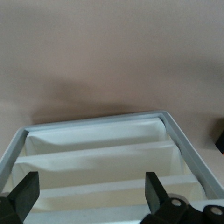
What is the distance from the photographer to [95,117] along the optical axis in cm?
35.0

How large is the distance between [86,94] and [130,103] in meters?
0.08

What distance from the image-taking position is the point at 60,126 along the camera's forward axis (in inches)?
13.27

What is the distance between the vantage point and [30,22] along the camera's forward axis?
262 mm

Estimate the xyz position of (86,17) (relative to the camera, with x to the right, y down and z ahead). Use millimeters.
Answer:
(-37, -138, 263)

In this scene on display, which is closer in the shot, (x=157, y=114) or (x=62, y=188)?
(x=62, y=188)

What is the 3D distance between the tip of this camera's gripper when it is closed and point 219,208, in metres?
0.10

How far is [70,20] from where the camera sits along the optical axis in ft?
0.87

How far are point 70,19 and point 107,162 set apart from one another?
0.730 ft

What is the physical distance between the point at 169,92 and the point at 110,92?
10.7cm

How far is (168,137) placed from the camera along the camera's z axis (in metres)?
0.32

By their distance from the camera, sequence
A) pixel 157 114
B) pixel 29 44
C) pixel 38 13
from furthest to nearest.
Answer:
pixel 157 114 → pixel 29 44 → pixel 38 13

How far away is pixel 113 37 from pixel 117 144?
0.20 m

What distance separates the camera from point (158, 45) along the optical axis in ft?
0.95

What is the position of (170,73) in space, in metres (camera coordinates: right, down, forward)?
(0.101, -0.066, 0.315)

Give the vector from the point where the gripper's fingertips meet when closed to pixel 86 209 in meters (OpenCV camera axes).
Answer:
(-0.006, 0.028, 0.004)

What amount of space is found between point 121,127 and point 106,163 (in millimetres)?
78

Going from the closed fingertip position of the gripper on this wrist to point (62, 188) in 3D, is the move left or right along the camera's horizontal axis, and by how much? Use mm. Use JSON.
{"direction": "left", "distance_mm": 44}

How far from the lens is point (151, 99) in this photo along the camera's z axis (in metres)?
0.34

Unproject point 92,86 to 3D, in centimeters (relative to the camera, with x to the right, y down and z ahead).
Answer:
(-3.5, -4.5, 31.8)

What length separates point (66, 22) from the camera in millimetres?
265

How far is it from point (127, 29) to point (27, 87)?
19.5 centimetres

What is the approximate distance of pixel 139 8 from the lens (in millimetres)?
262

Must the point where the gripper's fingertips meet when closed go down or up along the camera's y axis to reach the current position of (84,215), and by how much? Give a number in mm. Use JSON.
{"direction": "down", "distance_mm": 30}

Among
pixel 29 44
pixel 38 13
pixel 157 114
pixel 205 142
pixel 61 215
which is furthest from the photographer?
pixel 205 142

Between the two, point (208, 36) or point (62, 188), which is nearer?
point (62, 188)

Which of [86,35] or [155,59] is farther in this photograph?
[155,59]
